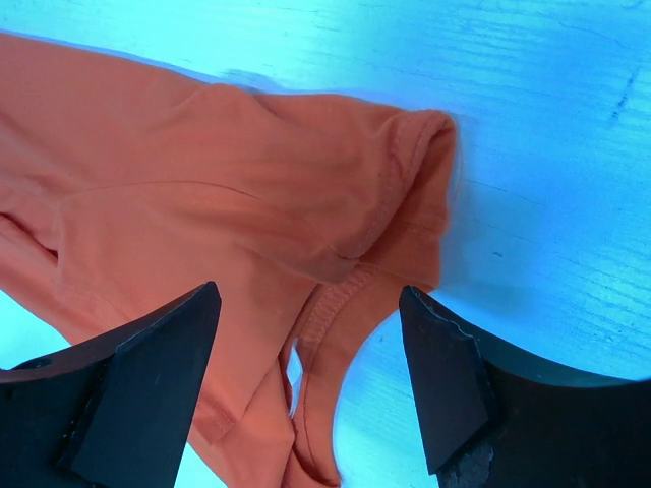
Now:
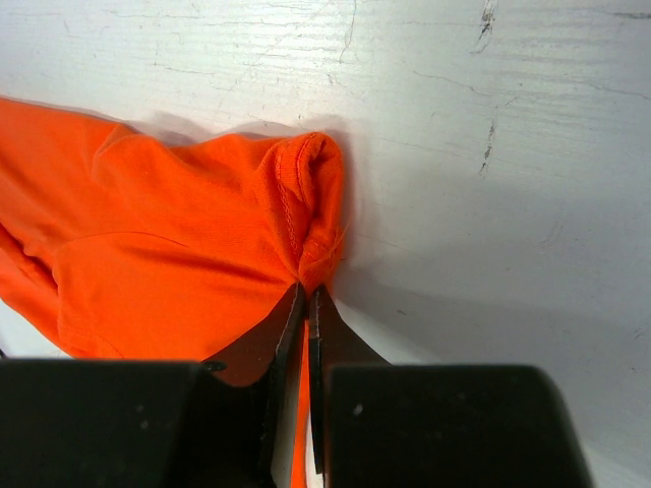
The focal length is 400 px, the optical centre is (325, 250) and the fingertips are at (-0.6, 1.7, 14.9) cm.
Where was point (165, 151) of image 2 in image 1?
[253, 103]
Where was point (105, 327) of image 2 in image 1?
[110, 287]
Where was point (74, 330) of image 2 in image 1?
[73, 289]
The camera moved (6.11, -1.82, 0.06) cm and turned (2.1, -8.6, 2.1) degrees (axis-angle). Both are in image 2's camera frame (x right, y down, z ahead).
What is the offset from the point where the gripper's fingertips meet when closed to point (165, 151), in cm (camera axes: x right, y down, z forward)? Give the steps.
In image 1: (253, 103)
Lens distortion: small
With the camera's turn undone = (253, 103) rotated by (-2.1, 8.6, -2.1) degrees = (309, 123)
Parallax in x = 309 − 165 = 144 px
Pixels from centre = 309 − 325 = -16 px
Depth = (focal length × move right − pixels from centre × move ahead) / parallax = (400 × 6.11 − (-16) × 0.06) / 144 = (2444 − (-0.96)) / 144 = 2444.96 / 144 = 17.0 cm
Right of the camera = (x − centre x) × depth / focal length = (165 − 325) × 17.0 / 400 = -6.8 cm
Down from the camera = (y − centre y) × depth / focal length = (151 − 250) × 17.0 / 400 = -4.2 cm
Offset = (right, down, depth) − fingertips = (-6.8, -4.2, 17.0) − (-0.6, 1.7, 14.9) = (-6.2, -5.9, 2.1) cm
Would closing now pinch that exact spot? no
